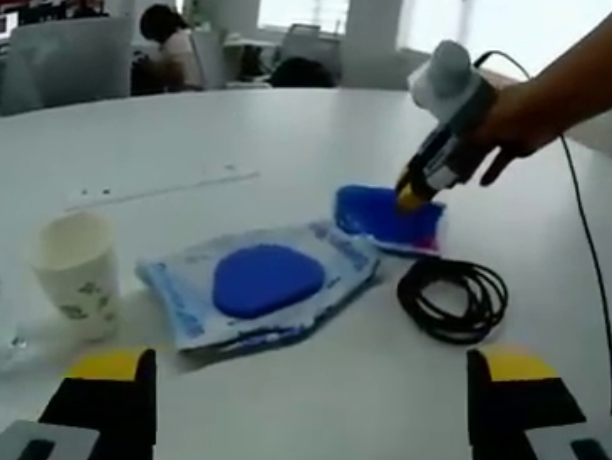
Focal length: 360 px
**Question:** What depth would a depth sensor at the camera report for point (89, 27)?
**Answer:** 830 mm

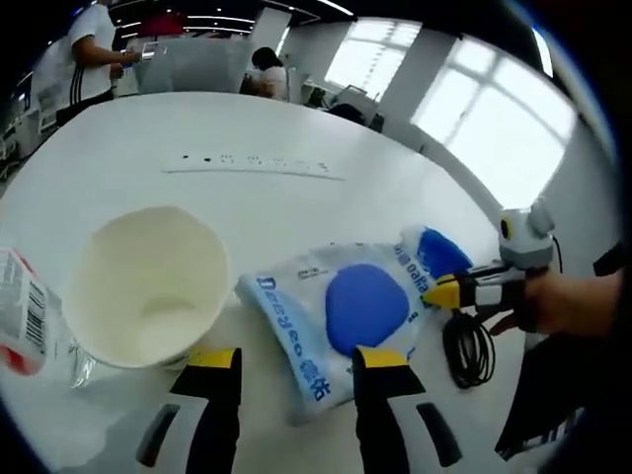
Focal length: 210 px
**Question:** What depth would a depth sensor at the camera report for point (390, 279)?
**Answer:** 207 mm

